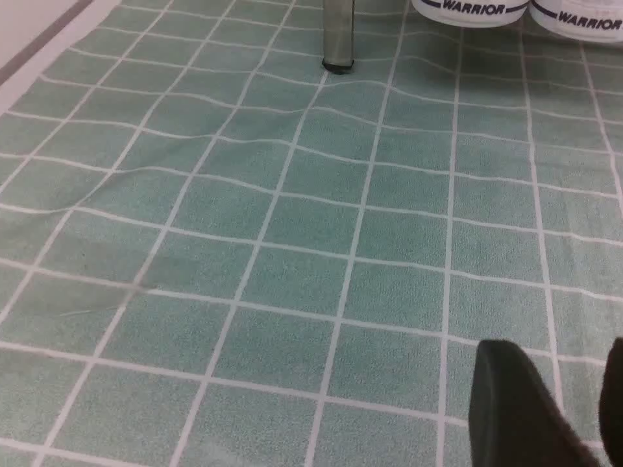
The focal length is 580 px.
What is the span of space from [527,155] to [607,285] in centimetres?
10.5

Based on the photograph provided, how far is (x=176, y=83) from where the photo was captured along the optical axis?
404 millimetres

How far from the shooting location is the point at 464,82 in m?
0.414

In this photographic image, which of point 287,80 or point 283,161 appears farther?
point 287,80

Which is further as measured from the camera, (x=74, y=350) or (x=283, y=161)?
(x=283, y=161)

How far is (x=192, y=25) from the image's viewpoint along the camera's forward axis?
467 millimetres

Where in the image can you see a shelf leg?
[337, 35]

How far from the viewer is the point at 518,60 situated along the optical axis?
43.8 cm

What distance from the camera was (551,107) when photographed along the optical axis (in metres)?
0.394

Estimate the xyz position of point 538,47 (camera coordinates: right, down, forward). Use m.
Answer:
(0.178, -0.146, 0.454)

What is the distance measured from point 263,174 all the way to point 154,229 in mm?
69

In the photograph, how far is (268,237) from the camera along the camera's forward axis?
0.986 feet

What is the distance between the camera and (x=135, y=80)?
1.334ft

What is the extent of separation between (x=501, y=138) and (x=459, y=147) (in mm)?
31

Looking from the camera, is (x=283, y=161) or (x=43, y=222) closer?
(x=43, y=222)

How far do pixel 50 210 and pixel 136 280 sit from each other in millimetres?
72

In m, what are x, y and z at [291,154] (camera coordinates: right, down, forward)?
(-0.012, -0.047, 0.350)

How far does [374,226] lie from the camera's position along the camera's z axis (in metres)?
0.308
